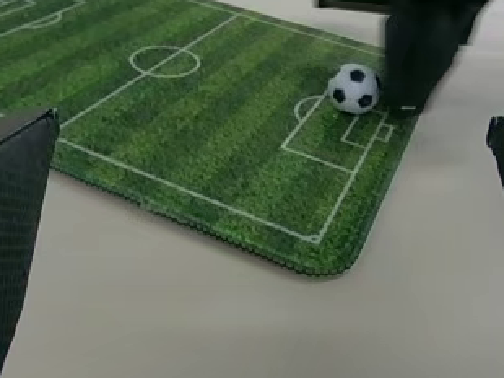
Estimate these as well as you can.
Need depth of the soccer ball from the camera. Answer in centimetres. Format: JSON

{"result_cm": 28.0}

Jaw opening for the soccer ball (centimetres)? Format: JSON

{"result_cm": 2.2}

